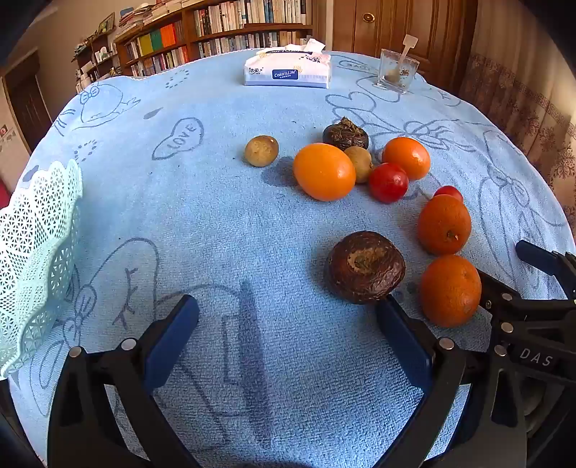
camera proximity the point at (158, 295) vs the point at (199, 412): The point at (199, 412).
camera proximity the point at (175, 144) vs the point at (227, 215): The point at (227, 215).
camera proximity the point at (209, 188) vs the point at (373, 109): The point at (209, 188).
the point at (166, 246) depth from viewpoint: 130 millimeters.
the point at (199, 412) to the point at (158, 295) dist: 69 millimeters.
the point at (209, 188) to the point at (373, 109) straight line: 224 millimeters.
